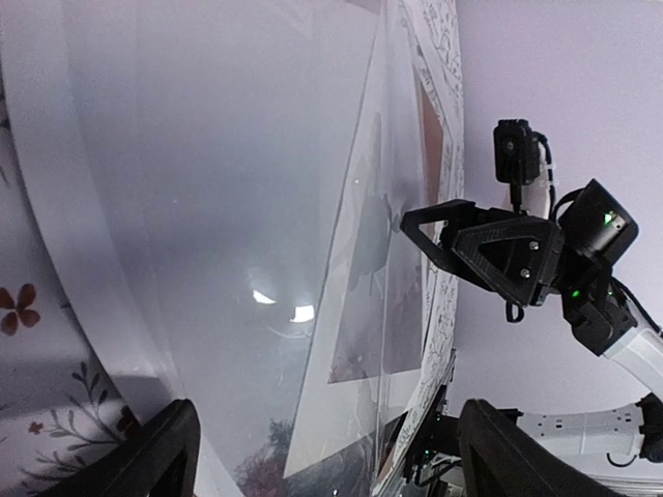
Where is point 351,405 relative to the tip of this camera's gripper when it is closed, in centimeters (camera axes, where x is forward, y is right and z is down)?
(12.8, 1.5, 5.7)

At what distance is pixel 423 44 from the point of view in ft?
1.024

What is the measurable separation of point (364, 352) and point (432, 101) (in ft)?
0.879

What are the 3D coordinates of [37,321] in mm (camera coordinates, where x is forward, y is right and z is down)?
(62, -68, 18)

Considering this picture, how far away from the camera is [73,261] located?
71 mm

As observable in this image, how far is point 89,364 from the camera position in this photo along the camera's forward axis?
2.93 inches

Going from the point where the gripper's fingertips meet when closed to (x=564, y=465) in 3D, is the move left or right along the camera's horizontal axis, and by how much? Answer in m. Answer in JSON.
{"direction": "right", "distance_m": 0.050}

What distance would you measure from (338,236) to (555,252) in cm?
17.2

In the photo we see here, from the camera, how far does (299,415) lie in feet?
0.542

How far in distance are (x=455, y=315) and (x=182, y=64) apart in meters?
0.612

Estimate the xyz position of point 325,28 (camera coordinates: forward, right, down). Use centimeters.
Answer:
(15.7, -0.1, -10.9)

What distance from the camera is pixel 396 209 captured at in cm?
26.1

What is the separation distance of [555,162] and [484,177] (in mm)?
138

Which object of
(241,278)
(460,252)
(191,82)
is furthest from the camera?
(460,252)

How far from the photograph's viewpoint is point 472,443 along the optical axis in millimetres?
82

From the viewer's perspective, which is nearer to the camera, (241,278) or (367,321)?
(241,278)

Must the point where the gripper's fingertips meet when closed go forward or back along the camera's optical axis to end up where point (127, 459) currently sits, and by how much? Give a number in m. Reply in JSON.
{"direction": "back", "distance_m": 0.035}

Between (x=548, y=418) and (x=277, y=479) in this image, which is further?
(x=548, y=418)

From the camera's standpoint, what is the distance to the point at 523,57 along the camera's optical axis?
0.513 metres

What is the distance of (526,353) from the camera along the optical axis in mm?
603

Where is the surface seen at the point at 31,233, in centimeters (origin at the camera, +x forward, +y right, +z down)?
(6.1, -6.7, -0.2)

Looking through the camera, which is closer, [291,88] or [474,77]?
[291,88]

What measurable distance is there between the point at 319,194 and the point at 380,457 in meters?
0.275

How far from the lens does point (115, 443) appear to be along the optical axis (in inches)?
3.12

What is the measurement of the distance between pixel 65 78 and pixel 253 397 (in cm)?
12.9

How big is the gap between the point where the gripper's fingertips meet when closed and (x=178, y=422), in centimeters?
4.3

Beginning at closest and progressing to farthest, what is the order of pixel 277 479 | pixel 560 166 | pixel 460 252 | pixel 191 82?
pixel 191 82, pixel 277 479, pixel 460 252, pixel 560 166
